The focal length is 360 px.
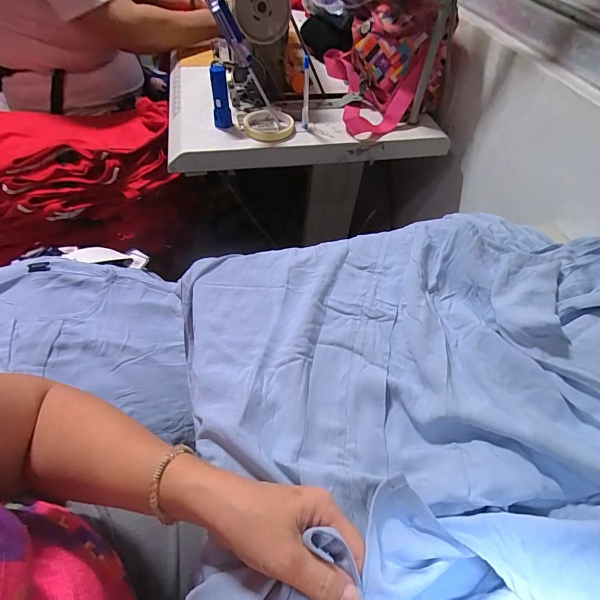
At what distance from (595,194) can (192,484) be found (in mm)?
614

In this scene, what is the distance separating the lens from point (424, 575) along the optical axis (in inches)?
9.32

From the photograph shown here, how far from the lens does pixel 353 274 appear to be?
450mm

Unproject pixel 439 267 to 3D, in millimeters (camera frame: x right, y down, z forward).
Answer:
(177, -42, 451)

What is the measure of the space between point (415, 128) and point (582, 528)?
0.673 meters

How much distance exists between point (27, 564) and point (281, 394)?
211 mm

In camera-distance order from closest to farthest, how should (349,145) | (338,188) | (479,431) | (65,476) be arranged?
(65,476), (479,431), (349,145), (338,188)

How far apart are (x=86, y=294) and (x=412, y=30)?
720 mm

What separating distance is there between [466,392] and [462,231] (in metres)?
0.216

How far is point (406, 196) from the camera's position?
0.897 meters

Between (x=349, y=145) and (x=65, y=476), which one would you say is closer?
(x=65, y=476)

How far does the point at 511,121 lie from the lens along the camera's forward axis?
1.981ft

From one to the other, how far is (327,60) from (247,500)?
3.004 ft

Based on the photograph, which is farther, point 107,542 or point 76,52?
point 76,52

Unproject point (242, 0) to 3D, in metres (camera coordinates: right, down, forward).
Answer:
(-0.098, -0.506, 0.602)

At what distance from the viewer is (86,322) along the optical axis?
536 mm

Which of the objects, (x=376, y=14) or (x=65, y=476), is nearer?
(x=65, y=476)

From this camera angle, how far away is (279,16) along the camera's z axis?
0.662 metres

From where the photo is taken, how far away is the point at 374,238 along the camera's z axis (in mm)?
492

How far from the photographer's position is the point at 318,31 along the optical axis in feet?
2.885

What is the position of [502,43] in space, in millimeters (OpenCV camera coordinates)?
(344, -435, 605)

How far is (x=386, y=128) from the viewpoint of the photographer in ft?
2.293

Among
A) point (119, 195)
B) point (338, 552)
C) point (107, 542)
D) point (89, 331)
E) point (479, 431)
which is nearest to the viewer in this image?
point (338, 552)
